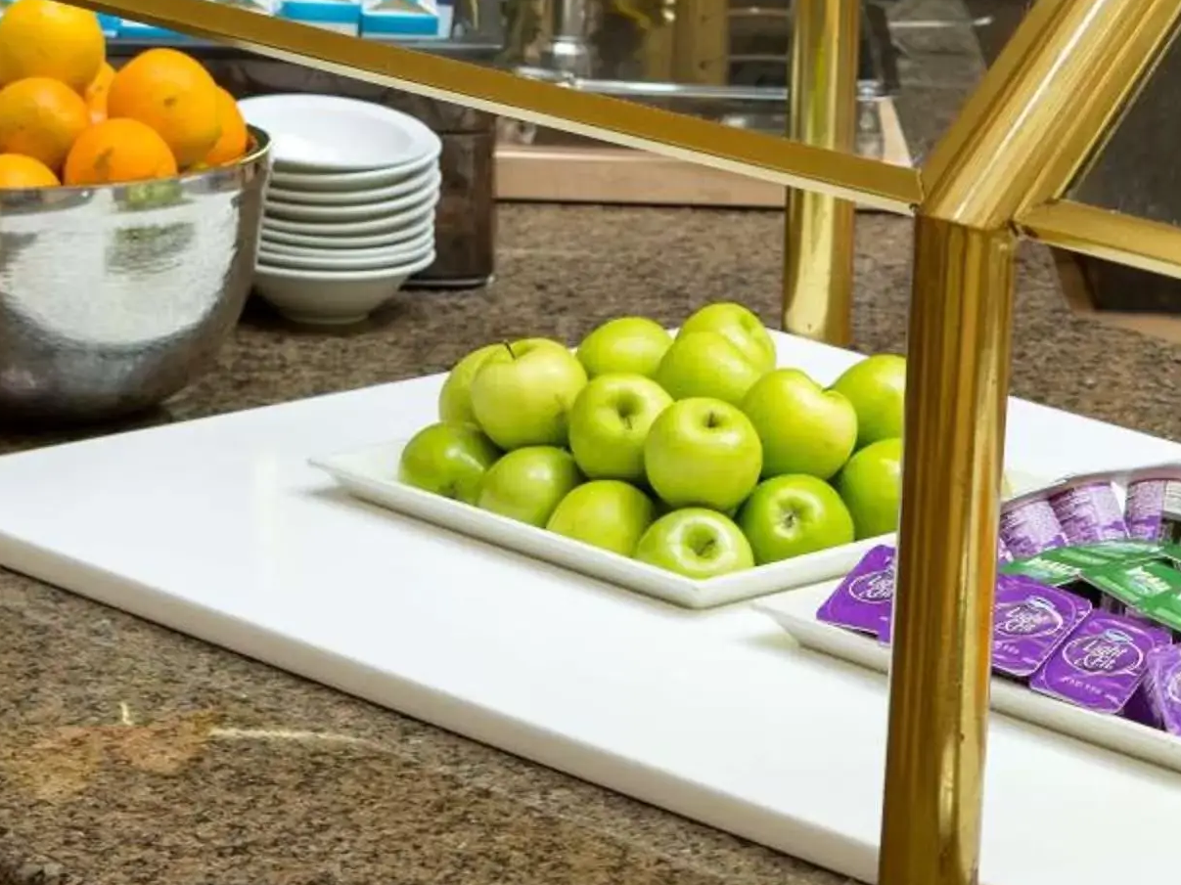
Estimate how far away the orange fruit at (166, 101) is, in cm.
371.8
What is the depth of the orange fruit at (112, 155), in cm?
367.1
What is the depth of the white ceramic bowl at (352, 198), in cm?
404.2
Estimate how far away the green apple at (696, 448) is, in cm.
350.3
